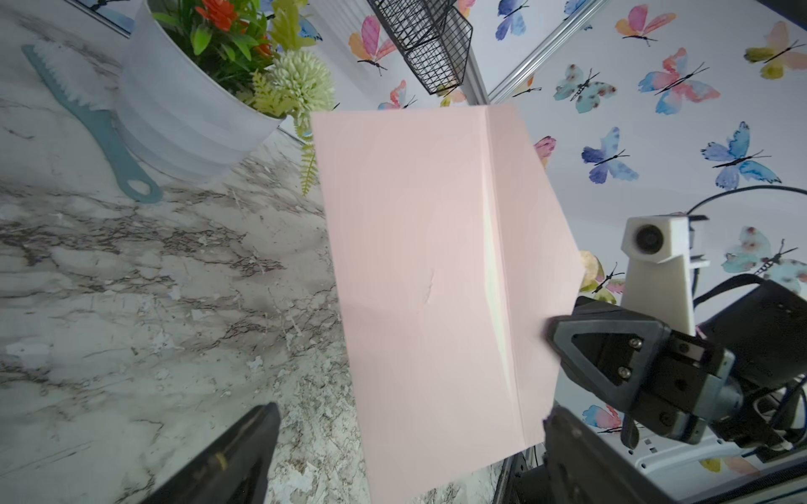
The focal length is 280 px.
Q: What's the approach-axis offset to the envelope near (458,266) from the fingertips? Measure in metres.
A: Around 0.078 m.
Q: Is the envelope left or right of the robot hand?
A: Right.
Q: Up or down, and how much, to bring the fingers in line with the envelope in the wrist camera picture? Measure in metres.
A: Up 0.011 m.
